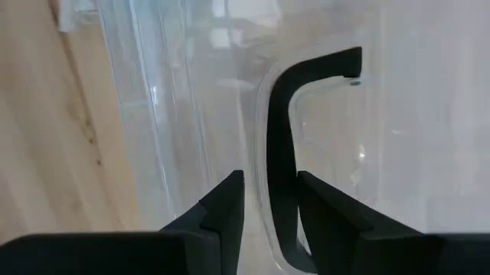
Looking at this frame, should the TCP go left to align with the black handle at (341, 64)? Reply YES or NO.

NO

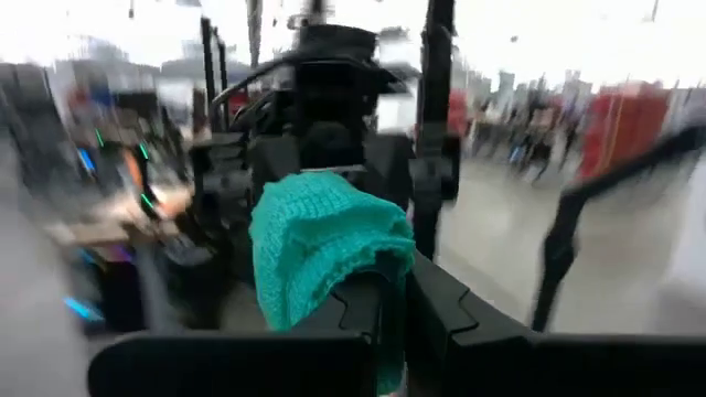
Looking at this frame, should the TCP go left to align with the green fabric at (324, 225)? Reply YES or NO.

YES

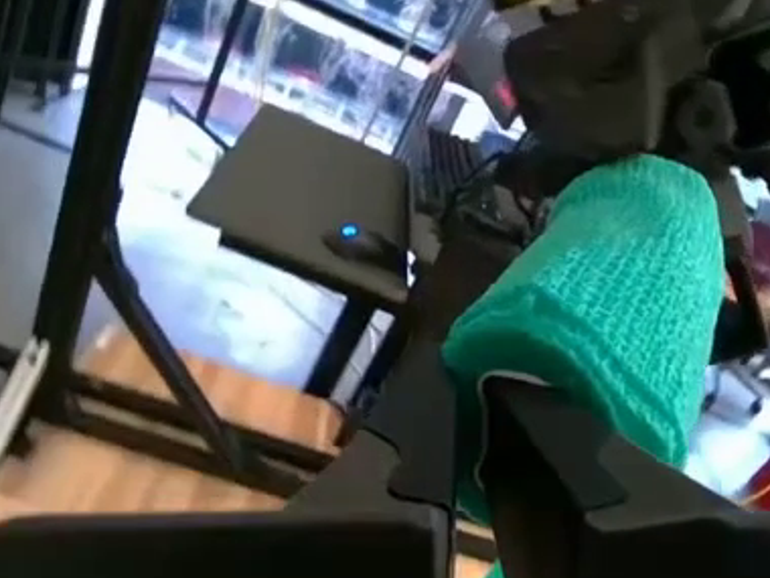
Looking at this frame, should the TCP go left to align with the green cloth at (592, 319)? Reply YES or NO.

NO

